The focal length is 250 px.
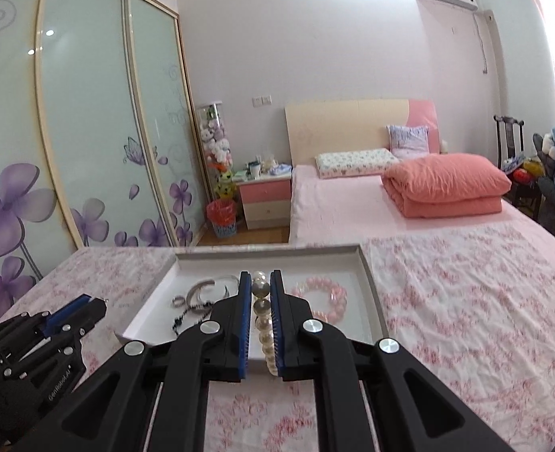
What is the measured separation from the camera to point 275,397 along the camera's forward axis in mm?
206

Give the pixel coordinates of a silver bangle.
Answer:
(205, 290)

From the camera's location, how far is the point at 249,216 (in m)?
2.20

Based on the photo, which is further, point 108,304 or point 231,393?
point 108,304

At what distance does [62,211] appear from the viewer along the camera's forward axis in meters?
0.77

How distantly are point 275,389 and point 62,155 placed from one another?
1.24 metres

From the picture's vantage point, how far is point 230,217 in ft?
6.99

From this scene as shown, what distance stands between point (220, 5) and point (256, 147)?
1562 mm

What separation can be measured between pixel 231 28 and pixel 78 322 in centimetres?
255.6

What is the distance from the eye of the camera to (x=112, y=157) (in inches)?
45.39

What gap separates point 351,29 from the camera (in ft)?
5.52

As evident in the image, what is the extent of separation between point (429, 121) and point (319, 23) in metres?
1.39

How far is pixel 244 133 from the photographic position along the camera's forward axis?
2.22 m

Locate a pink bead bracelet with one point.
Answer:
(326, 297)

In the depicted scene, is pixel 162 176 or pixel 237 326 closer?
pixel 237 326

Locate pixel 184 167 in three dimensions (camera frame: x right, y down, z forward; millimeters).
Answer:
(-803, -508, 1996)

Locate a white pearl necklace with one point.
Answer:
(264, 318)

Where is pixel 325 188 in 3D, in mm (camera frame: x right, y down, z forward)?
(330, -255, 1645)

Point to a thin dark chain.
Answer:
[180,318]

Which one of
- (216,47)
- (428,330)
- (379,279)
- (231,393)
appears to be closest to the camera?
(231,393)

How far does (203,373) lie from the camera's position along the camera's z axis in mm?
65
